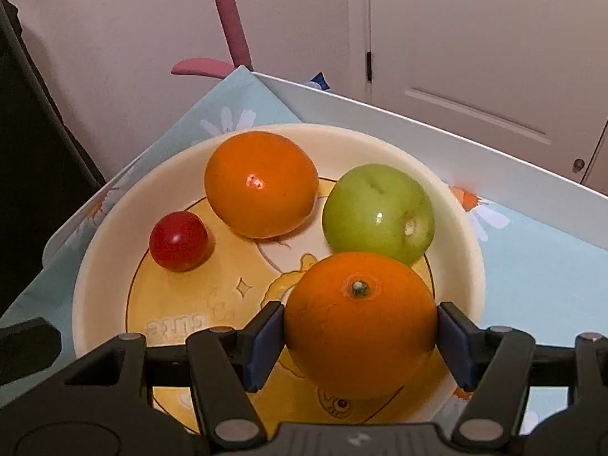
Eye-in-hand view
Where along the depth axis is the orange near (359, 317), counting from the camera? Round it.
About 12 centimeters from the camera.
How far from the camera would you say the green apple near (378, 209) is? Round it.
Looks like 18 centimeters.
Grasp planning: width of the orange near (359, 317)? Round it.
Approximately 5 centimeters.
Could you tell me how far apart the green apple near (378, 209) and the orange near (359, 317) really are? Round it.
Roughly 7 centimeters.
